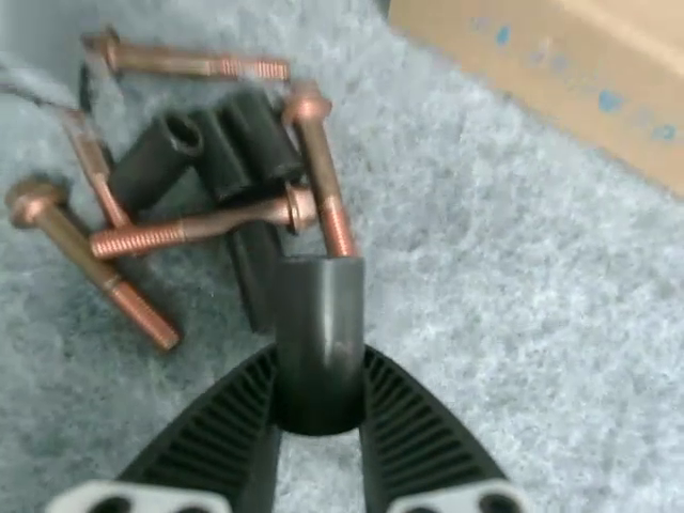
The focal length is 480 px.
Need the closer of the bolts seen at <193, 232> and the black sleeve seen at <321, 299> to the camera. The black sleeve.
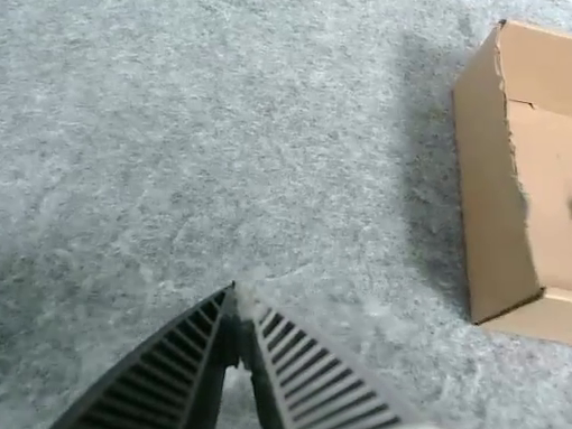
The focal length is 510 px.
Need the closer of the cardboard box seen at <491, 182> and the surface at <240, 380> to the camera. The surface at <240, 380>.
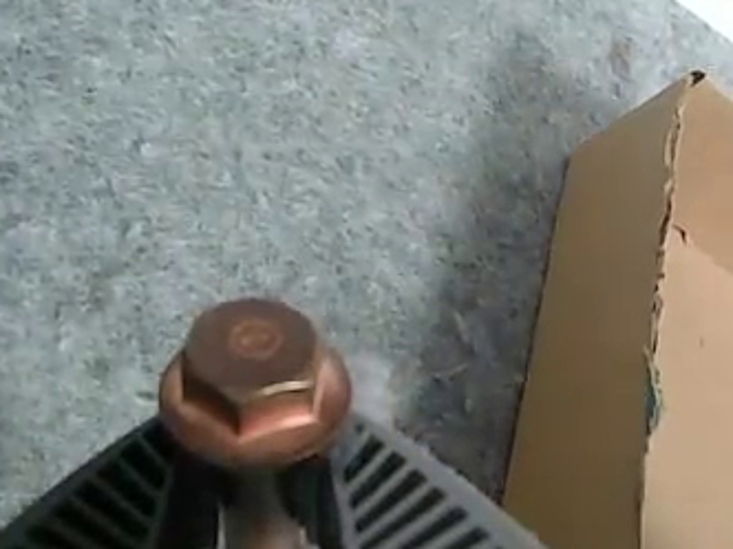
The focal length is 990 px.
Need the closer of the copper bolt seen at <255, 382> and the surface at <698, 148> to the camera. The copper bolt seen at <255, 382>.
